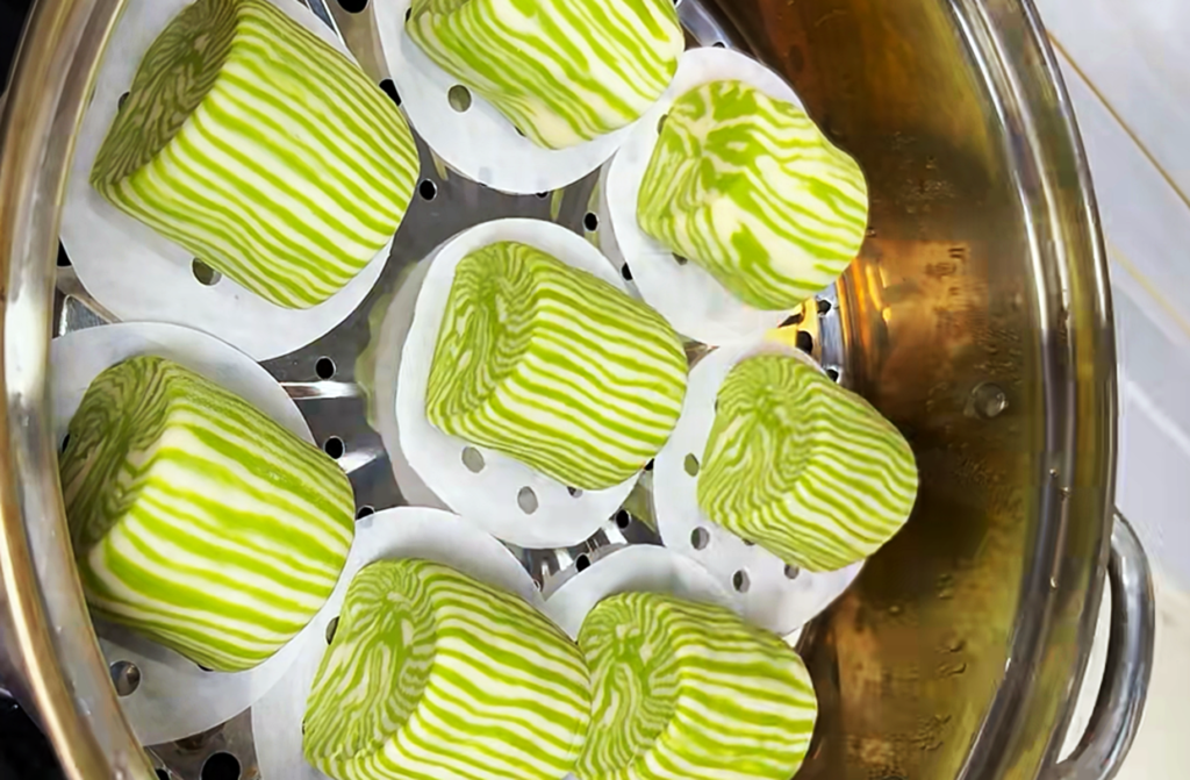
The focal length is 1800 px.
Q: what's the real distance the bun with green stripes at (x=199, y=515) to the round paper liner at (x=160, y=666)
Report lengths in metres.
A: about 0.043 meters
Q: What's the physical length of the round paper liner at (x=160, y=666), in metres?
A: about 0.089 meters
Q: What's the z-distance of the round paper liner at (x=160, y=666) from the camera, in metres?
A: about 0.384 meters
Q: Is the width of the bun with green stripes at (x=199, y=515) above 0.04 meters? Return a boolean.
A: true
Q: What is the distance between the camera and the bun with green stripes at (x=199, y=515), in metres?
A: about 0.361 meters
